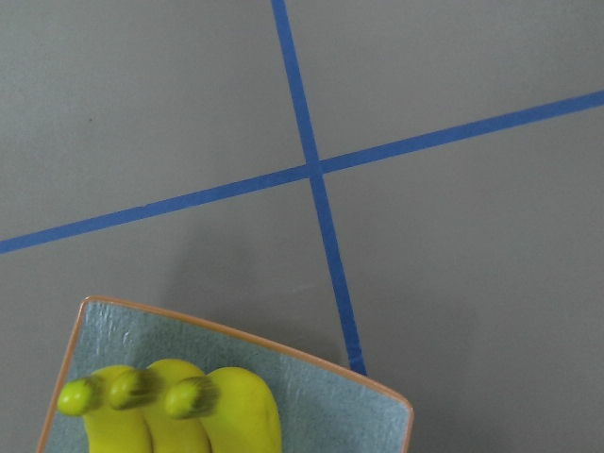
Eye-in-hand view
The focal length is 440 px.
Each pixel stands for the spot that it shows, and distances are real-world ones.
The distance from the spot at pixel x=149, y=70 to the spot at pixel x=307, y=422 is 28.5 centimetres.
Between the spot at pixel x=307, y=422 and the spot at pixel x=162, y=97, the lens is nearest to the spot at pixel x=307, y=422.
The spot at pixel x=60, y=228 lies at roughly 34.9 centimetres from the camera.
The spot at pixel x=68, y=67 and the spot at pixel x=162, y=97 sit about 8.8 centimetres from each other.
